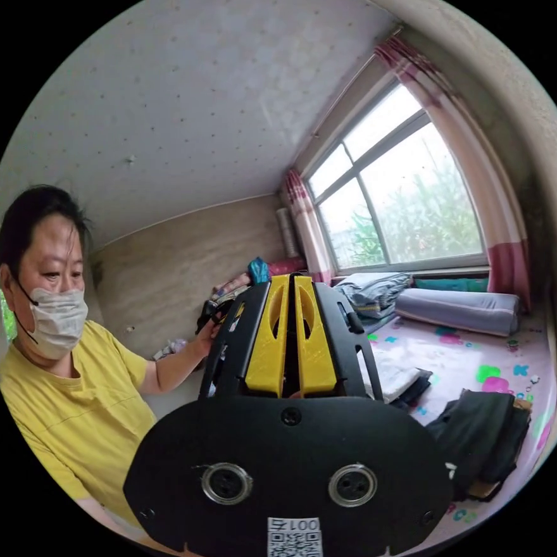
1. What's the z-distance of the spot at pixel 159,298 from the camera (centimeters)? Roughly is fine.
306 centimeters
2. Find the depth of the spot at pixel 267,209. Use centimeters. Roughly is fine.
355 centimeters
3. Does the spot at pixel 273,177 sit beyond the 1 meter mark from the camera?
Yes
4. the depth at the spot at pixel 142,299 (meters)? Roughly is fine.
2.98 meters
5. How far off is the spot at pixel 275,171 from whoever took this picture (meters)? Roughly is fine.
2.82 meters
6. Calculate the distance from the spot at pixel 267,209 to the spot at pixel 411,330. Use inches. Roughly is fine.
131 inches
